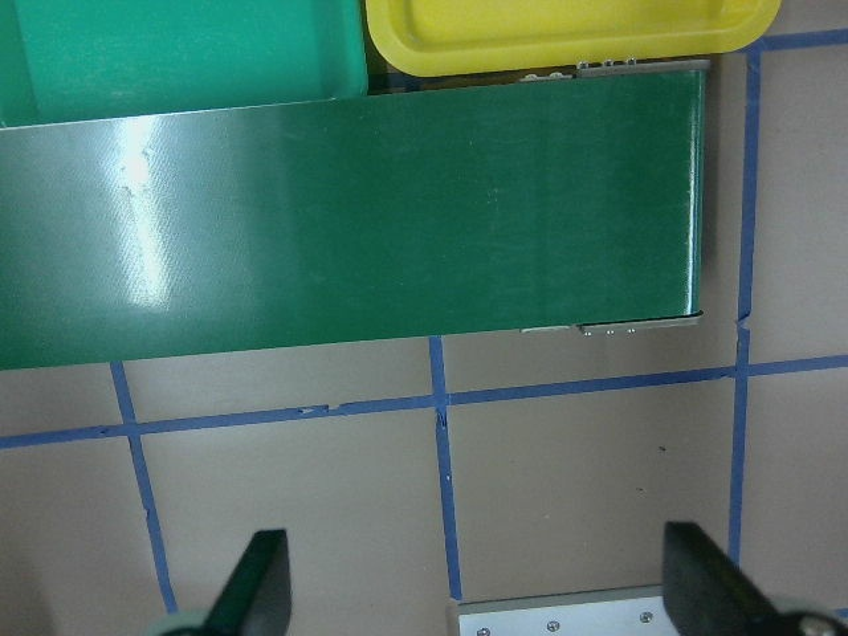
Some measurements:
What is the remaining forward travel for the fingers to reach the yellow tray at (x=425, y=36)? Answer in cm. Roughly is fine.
~28 centimetres
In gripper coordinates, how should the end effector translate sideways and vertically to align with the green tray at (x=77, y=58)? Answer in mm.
left by 250 millimetres; up by 204 millimetres
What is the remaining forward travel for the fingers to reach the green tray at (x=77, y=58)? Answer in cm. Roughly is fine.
~28 centimetres
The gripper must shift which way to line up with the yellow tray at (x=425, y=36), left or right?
left
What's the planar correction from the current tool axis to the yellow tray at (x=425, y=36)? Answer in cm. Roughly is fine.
left by 1 centimetre / up by 22 centimetres
